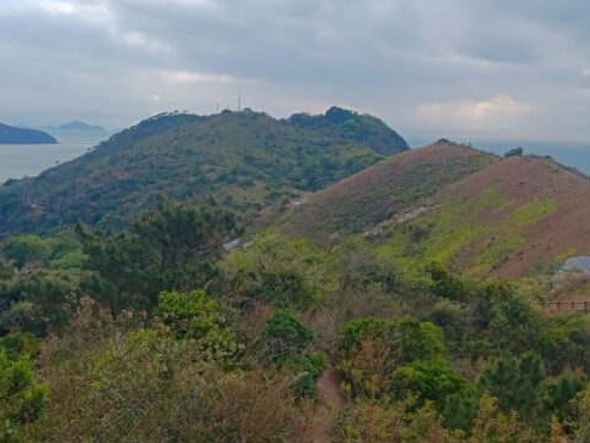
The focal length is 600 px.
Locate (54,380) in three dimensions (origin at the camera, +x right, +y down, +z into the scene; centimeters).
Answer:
(-243, 158, 624)

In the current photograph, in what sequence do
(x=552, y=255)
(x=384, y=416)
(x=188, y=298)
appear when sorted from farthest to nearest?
(x=552, y=255)
(x=188, y=298)
(x=384, y=416)

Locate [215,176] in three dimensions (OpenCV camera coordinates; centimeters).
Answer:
(-1053, -601, 7882)

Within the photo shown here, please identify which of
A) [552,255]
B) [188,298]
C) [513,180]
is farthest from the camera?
[513,180]

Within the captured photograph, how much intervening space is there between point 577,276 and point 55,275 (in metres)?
20.1

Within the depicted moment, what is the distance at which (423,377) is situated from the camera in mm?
11000

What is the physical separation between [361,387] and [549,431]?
3.34 metres

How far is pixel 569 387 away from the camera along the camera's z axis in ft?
29.6

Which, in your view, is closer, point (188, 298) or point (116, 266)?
point (188, 298)

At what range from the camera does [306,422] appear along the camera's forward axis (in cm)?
788

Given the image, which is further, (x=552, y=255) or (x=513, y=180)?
(x=513, y=180)

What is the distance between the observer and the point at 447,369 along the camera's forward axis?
11.5m

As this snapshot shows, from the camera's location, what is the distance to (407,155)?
202 ft

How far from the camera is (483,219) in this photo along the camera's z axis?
131 feet

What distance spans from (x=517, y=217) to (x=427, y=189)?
13799 mm

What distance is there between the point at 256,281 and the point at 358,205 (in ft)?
117

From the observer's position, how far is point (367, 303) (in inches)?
641

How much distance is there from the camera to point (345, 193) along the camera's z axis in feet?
177

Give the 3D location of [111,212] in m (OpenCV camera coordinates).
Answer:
(-22.24, -1.12, 72.80)

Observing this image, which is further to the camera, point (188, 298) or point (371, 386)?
point (188, 298)

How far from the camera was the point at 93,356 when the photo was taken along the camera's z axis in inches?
266

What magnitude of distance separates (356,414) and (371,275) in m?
11.4

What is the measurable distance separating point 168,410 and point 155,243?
10319 mm
